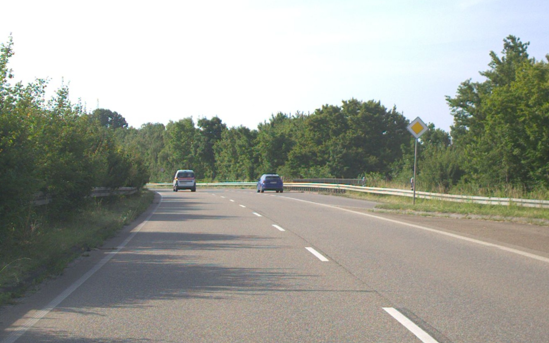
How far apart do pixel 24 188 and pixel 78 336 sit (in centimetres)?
695

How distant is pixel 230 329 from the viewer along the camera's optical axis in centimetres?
1313

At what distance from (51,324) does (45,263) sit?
586 cm

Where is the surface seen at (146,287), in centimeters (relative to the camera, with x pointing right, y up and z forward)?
(-161, -144, 1762)

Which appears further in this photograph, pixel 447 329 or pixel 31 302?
pixel 31 302

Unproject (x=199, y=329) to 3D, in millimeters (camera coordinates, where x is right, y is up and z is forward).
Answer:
(-697, -1463, 13099)

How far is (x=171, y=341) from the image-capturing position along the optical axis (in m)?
12.2

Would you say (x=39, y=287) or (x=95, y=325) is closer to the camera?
(x=95, y=325)

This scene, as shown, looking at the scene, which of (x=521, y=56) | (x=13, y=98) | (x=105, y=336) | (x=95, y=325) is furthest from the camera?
(x=521, y=56)

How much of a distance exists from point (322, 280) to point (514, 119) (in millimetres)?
47145

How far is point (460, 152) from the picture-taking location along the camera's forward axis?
79671mm

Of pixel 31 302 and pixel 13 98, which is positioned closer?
pixel 31 302

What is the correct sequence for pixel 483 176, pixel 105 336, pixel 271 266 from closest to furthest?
pixel 105 336 < pixel 271 266 < pixel 483 176

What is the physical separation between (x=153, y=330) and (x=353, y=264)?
9.22m

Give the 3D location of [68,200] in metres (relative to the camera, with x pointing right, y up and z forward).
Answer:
(-4.39, -0.63, 29.99)

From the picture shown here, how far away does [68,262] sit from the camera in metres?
20.1

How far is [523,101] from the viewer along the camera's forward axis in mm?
64066

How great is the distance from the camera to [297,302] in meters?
15.8

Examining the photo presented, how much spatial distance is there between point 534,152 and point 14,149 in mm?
51042

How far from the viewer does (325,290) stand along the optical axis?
17155mm

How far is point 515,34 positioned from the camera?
7803cm

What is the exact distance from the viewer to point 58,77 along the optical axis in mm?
29810

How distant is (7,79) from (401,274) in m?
6.07
